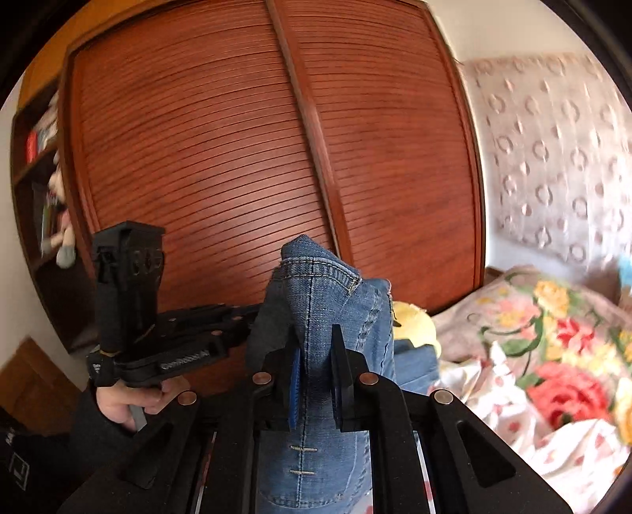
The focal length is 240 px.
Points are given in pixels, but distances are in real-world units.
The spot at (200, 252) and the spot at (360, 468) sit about 64.3 centimeters from each other.
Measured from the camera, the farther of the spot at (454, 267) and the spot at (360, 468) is the spot at (454, 267).
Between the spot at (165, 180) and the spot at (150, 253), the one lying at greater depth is the spot at (165, 180).
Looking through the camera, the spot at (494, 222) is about 160.6 centimeters away.
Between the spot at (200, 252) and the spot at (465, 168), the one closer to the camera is the spot at (200, 252).
